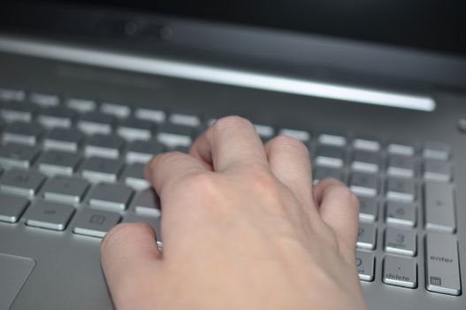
> Straight-line distance, the keyboard key at (442, 264) to point (383, 215)? Report lengths in cm. Format: JSON
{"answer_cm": 4.3}
> I'm wondering how far point (90, 251) is from point (282, 73). Report lengths in cm. Format: JSON
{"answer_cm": 18.1}
> In this picture, how far from the camera is the keyboard key at (442, 264)? Report lengths in cm. Format: JSON
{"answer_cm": 43.4}
